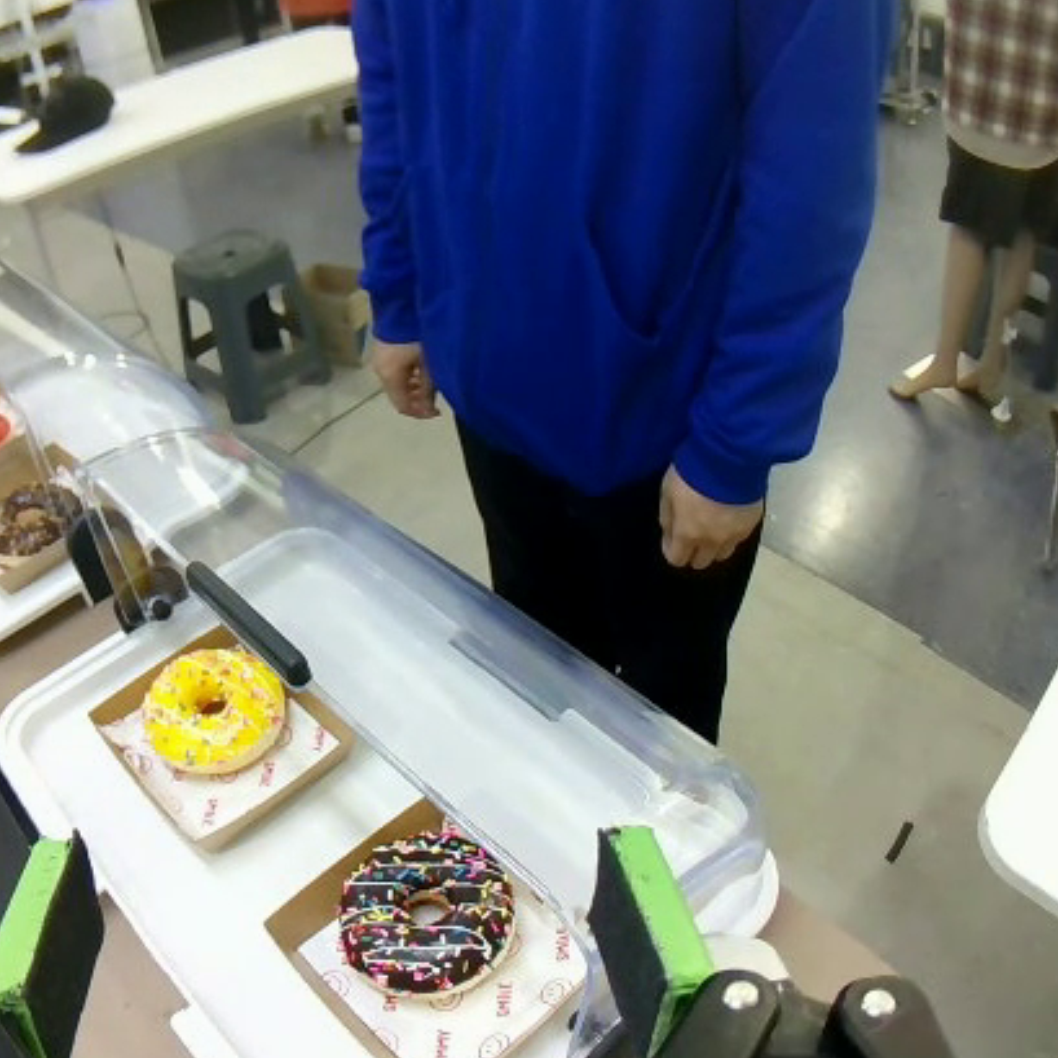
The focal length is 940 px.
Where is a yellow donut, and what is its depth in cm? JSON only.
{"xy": [215, 707], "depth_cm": 60.8}
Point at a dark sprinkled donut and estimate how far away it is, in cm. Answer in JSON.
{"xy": [435, 867], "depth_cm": 48.5}
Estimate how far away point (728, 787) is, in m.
0.382
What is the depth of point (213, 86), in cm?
207.1
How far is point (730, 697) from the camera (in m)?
1.582
